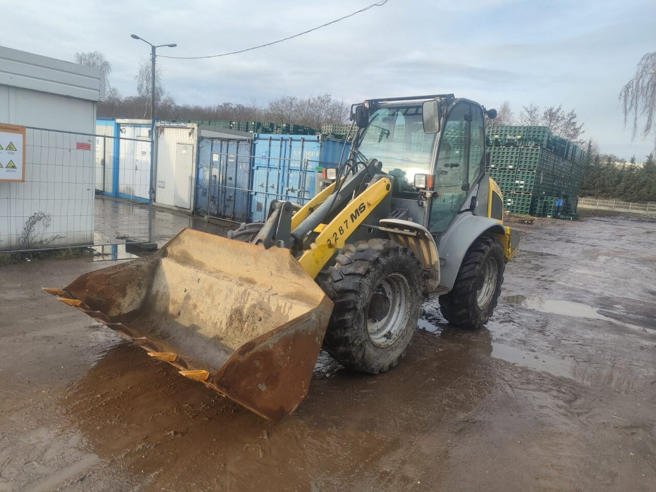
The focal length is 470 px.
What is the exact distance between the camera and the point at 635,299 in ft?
28.0

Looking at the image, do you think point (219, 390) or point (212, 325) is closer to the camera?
point (219, 390)

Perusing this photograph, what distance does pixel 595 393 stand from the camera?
14.7 feet

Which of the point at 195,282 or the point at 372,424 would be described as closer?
the point at 372,424

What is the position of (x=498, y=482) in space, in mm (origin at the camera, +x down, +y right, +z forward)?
(1535, 1108, 3041)

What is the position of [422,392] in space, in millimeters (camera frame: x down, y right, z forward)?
(1313, 848, 4195)

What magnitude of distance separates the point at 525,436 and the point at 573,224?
22.0 m

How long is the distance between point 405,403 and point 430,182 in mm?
2253

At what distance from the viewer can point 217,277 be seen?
161 inches

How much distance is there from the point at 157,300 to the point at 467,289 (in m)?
3.50

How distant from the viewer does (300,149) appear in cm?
1285

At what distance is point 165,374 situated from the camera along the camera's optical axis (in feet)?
13.1

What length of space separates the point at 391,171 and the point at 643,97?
730 inches

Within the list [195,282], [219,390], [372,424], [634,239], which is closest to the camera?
[219,390]

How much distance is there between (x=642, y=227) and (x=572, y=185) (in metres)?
4.27

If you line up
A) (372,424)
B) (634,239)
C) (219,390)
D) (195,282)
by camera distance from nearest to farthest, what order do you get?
(219,390) → (372,424) → (195,282) → (634,239)

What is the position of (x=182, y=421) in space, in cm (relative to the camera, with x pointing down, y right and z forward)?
(125, -104, 333)

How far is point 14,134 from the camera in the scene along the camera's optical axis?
276 inches

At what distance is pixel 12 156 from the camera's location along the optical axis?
702 centimetres

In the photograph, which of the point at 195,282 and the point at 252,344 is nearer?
the point at 252,344

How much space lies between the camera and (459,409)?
13.0 ft

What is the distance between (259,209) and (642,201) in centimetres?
3364

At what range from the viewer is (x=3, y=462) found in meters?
2.76
